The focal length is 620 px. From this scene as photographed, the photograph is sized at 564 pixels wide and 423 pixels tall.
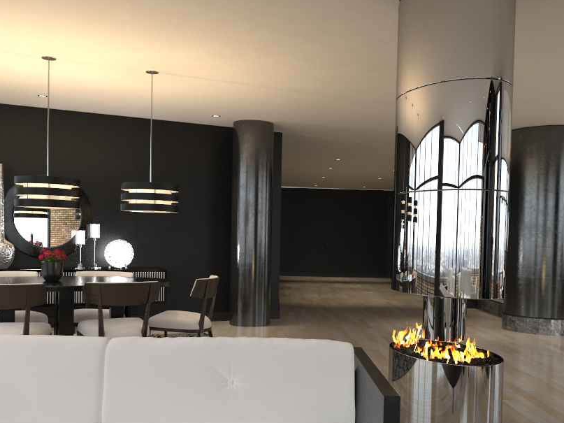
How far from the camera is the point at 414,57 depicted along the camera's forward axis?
3607 millimetres

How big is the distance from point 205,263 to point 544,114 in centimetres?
478

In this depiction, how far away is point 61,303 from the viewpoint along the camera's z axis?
17.5ft

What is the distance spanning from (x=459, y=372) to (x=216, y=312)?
573 cm

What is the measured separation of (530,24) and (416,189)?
68.9 inches

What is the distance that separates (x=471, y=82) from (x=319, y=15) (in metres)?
1.43

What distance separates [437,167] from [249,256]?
5014 mm

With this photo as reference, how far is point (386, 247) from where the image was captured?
1913 cm

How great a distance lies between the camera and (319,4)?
13.6 feet

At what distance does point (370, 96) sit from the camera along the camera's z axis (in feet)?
22.0

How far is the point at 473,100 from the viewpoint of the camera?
332 cm

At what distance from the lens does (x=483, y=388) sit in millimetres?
3249

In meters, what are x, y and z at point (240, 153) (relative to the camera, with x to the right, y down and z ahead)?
(-0.54, -0.76, 8.28)

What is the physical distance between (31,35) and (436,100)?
332 centimetres

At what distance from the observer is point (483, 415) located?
3.24m

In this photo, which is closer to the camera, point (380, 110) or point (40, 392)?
point (40, 392)

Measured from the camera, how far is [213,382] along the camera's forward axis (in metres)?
2.33

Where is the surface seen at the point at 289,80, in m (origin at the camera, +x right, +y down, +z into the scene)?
(0.08, -1.28, 6.13)

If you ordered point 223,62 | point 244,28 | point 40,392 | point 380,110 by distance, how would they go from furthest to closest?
point 380,110 > point 223,62 > point 244,28 > point 40,392

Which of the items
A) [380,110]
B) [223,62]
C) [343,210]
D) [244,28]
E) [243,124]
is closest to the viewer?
[244,28]

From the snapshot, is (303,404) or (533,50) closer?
(303,404)

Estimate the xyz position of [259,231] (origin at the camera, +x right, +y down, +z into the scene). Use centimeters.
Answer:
(-29, 26, 822)

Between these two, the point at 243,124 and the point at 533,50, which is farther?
the point at 243,124
